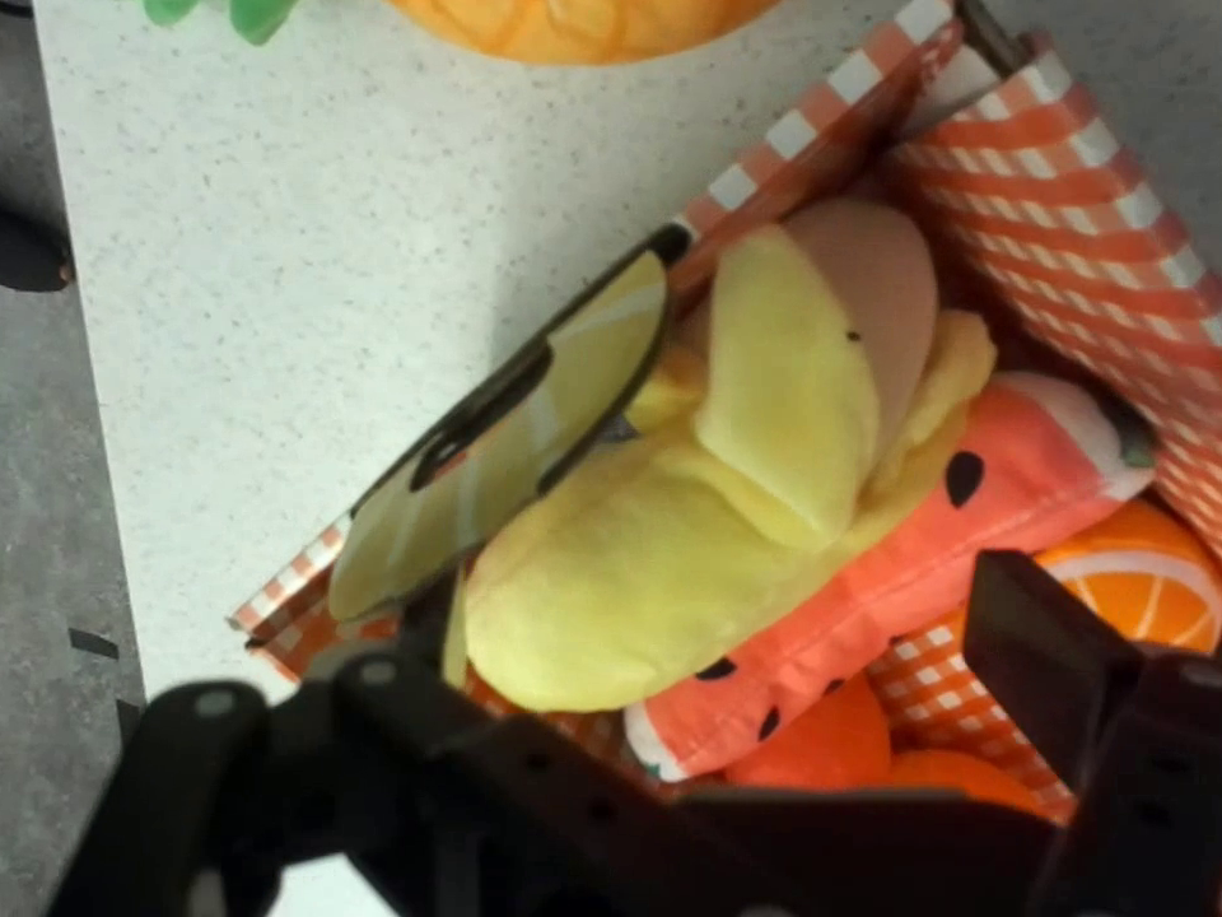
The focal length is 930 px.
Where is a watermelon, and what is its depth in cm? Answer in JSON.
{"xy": [896, 582], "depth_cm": 20.5}
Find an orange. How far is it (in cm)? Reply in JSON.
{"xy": [1146, 580], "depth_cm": 20.3}
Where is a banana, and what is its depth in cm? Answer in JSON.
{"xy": [628, 572], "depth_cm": 17.1}
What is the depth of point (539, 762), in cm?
9.2
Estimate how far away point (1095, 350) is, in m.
0.171
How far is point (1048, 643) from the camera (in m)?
0.134
